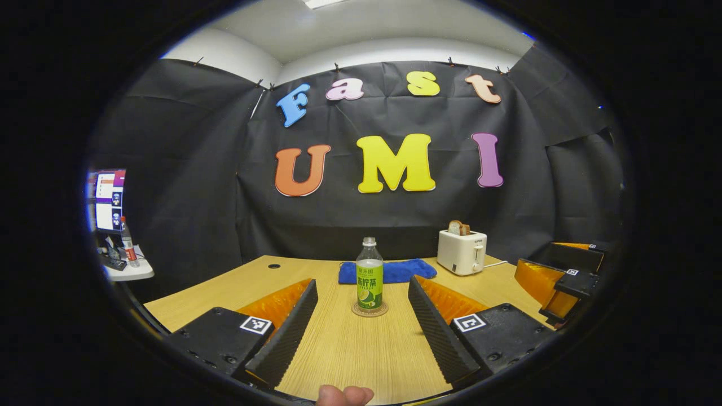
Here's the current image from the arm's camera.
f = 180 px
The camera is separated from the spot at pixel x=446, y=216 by 67.7 centimeters.
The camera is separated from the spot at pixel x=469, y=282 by 43.0 centimeters.
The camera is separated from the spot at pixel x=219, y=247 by 65.8 centimeters.
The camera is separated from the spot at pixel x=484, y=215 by 66.6 centimeters.
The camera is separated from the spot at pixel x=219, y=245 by 66.1 centimeters.
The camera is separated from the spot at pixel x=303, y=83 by 89.4 centimeters.
